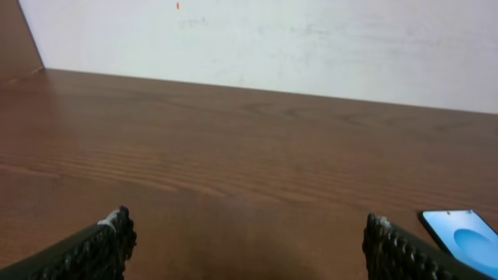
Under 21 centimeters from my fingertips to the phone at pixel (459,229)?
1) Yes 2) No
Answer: 2
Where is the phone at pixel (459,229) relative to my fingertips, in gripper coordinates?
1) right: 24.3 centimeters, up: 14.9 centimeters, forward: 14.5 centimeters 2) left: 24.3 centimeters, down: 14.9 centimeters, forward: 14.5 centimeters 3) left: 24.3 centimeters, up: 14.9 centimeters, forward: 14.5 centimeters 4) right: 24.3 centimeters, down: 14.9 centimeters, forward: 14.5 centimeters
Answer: 4
